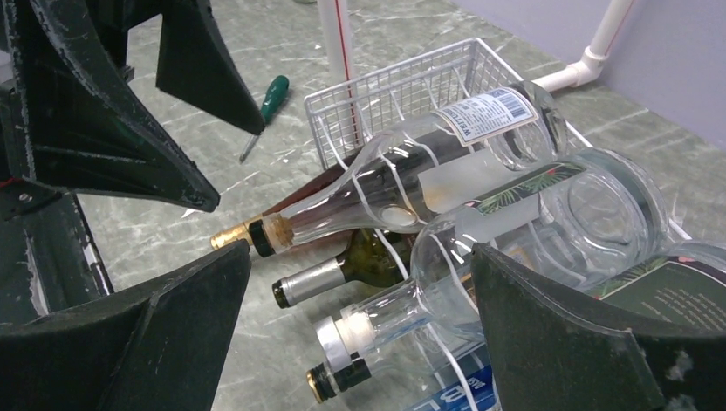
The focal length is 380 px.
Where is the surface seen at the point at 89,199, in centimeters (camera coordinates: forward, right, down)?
(52.0, -37.2, -0.8)

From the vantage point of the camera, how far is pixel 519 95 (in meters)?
0.29

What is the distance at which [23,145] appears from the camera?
0.543ft

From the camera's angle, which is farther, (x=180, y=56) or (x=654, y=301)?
(x=180, y=56)

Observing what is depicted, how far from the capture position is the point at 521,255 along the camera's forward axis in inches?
9.15

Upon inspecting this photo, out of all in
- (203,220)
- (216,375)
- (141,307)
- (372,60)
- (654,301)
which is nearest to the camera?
(141,307)

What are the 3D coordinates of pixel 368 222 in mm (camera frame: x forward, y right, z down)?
(294, 5, 13)

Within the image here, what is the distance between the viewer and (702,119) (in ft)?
1.57

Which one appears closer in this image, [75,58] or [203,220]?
[75,58]

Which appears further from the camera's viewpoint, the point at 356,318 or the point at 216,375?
the point at 356,318

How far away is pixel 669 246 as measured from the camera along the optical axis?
0.756ft

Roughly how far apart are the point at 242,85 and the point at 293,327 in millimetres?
253

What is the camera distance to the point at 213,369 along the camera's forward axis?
11.8 cm

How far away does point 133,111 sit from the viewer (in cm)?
16.8

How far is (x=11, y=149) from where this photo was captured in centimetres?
16.8

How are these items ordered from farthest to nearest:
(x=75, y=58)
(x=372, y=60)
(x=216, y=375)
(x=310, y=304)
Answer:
(x=372, y=60) > (x=310, y=304) > (x=75, y=58) > (x=216, y=375)

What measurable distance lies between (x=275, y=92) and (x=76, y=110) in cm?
42.3

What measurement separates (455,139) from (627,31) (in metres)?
0.41

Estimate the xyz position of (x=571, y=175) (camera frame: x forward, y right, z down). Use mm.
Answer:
(244, 137, -20)

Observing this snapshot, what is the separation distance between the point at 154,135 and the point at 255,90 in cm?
47.2

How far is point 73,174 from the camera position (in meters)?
0.19

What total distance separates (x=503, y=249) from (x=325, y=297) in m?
0.23

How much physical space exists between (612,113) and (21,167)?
632 millimetres
